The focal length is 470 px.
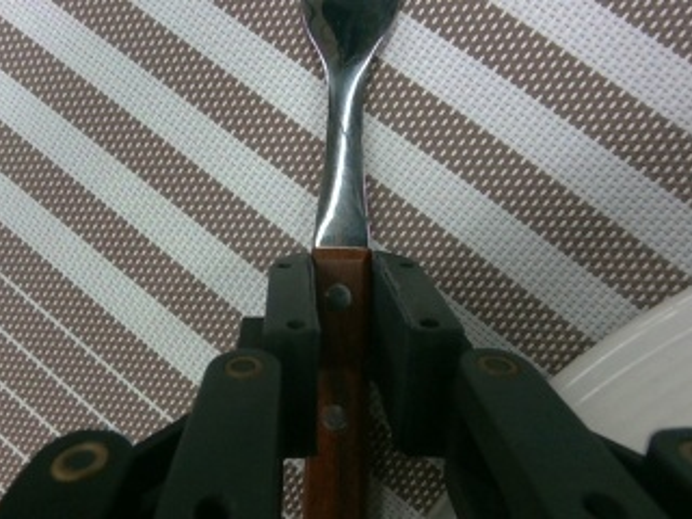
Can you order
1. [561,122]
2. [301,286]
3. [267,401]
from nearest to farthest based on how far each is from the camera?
[267,401] < [301,286] < [561,122]

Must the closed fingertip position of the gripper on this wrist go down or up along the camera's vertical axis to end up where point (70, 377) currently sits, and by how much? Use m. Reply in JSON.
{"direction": "down", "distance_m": 0.024}

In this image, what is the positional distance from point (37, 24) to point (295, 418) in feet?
0.398

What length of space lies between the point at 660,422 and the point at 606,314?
0.115ft

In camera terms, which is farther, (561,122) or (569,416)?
(561,122)

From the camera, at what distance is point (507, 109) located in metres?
0.107

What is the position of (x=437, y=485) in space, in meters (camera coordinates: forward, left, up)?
(0.112, -0.021, -0.053)

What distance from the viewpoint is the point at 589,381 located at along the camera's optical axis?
0.242 ft

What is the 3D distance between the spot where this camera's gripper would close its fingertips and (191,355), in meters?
0.042

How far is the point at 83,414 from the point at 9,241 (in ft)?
0.168

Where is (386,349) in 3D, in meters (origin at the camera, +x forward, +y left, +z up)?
(0.084, -0.007, -0.016)

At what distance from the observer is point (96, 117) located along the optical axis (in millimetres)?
116

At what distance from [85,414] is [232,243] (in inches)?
2.45

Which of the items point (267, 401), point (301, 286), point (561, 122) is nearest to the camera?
point (267, 401)

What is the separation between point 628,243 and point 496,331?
3.3cm

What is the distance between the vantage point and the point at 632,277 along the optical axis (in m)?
0.106

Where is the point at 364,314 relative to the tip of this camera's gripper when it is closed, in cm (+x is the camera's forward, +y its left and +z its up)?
(-2.2, -0.4, -0.3)

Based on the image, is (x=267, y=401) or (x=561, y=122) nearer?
(x=267, y=401)

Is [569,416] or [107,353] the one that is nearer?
[569,416]

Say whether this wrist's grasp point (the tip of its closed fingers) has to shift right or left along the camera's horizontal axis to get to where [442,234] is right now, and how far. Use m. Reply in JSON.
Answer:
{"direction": "right", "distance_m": 0.023}

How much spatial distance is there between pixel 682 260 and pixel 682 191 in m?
0.014

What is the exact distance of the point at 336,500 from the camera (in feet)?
0.301

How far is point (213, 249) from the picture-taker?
114mm

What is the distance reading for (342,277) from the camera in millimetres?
91

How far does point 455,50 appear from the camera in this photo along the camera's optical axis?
0.107 m

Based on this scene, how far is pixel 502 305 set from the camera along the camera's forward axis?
109 millimetres

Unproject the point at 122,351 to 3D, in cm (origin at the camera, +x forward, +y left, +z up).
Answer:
(11.8, 5.9, -2.4)
